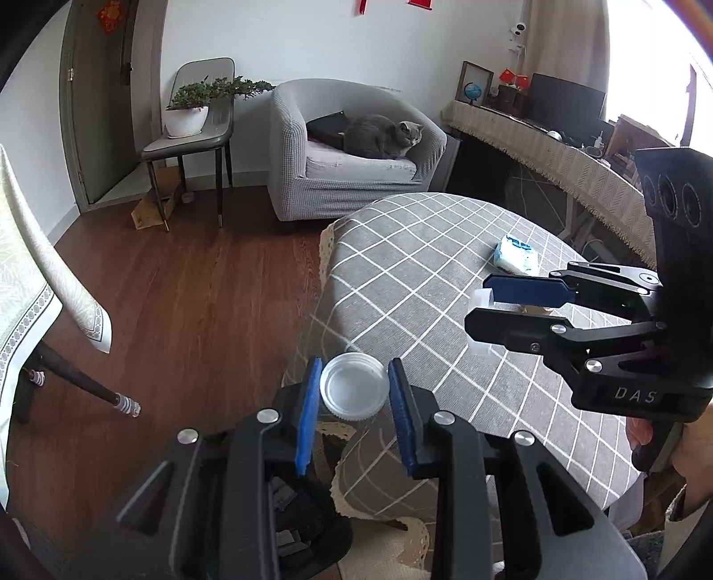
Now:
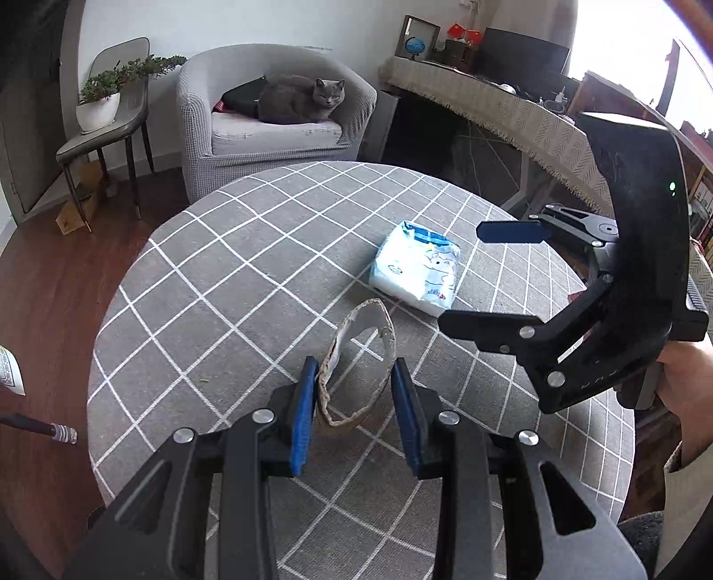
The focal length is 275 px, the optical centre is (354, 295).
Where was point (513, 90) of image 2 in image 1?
[559, 136]
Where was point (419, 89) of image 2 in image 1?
[478, 133]
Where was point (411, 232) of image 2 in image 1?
[510, 242]
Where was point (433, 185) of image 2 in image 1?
[511, 218]
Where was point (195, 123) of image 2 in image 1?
[294, 146]
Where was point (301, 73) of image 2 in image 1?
[382, 113]
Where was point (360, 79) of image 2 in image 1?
[432, 123]
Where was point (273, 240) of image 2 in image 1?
[437, 236]
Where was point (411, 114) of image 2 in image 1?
[471, 156]
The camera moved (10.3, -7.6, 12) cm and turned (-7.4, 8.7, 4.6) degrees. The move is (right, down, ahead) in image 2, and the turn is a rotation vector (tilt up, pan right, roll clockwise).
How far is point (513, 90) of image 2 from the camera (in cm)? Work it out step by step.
Same point in image 1: (559, 136)
Lens distortion: too large to triangulate
Depth: about 70.4 cm
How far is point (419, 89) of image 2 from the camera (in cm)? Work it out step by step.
Same point in image 1: (478, 133)
Lens distortion: too large to triangulate
Depth: about 100.6 cm
